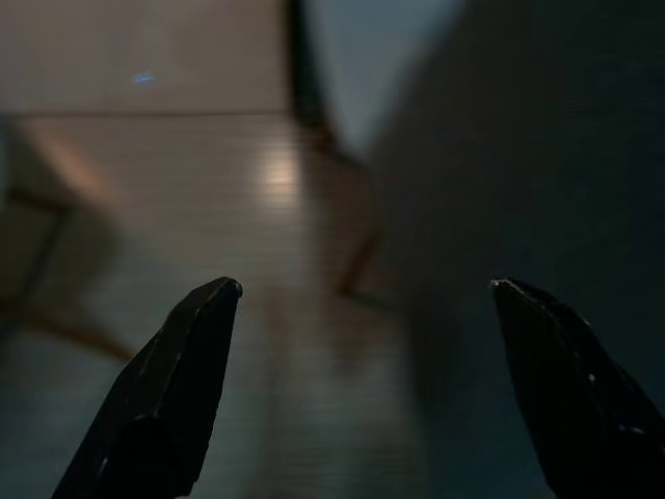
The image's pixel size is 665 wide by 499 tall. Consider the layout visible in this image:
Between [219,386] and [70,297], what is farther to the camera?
[70,297]

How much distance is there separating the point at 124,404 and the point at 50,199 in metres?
1.057

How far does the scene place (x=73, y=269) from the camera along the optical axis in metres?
0.859

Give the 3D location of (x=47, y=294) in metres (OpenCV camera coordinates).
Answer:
(-0.578, 0.095, 0.843)

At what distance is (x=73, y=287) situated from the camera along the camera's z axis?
846 millimetres

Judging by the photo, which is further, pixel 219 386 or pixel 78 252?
pixel 78 252

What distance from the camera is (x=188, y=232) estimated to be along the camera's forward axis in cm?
90.6

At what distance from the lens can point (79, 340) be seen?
0.815 metres

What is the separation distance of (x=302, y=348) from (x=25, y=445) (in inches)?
22.05

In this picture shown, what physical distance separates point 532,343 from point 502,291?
0.020 meters

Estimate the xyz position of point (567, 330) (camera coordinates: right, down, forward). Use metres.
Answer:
(0.045, 0.016, 0.081)

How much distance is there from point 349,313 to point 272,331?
6.07 inches

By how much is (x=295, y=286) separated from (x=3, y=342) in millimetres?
581

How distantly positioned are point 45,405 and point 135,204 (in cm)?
43.9

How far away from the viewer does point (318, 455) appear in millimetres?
793

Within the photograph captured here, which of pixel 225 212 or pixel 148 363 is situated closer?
pixel 148 363

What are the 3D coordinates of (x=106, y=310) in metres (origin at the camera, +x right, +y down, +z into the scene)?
(-0.453, 0.124, 0.833)

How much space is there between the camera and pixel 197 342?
80mm

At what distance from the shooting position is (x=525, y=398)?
9.2cm

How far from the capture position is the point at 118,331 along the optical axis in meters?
0.823

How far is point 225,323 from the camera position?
0.101m
